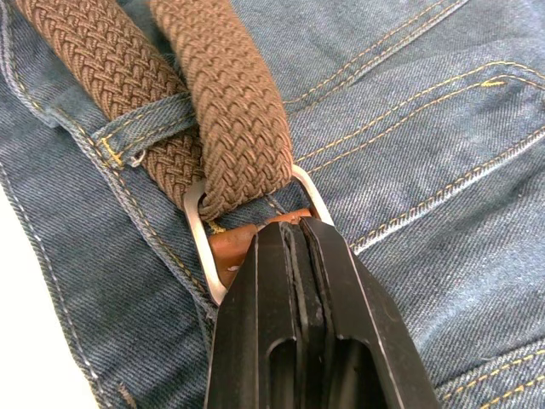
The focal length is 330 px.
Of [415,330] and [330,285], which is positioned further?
[415,330]

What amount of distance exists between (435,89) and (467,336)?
91 millimetres

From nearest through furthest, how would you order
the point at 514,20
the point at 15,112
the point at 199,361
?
the point at 199,361 < the point at 15,112 < the point at 514,20

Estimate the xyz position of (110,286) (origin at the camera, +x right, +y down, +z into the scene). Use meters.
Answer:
(-0.047, 0.024, 0.097)

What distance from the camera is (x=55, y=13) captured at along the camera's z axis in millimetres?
109

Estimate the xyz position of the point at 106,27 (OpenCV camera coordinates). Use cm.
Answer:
(-5.5, -5.8, 11.0)

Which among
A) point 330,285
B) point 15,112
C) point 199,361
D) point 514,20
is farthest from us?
point 514,20

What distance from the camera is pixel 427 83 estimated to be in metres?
0.132

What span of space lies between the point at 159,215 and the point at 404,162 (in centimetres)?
8.3

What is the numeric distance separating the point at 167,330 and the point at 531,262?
109 millimetres

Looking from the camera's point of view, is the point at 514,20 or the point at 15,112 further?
the point at 514,20

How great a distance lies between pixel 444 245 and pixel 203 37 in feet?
0.318

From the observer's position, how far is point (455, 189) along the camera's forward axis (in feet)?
0.366

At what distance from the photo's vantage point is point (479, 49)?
0.140m

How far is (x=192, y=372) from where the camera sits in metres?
0.088

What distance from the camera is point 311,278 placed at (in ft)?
0.227

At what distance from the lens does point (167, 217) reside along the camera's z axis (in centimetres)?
10.3

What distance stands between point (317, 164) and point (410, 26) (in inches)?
3.70

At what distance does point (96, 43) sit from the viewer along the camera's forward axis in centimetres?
10.7

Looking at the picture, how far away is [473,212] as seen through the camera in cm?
10.8

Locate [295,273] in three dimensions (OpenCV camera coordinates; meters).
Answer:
(0.005, 0.015, 0.070)

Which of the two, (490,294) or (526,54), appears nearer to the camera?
(490,294)

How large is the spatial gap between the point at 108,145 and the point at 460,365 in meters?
0.119
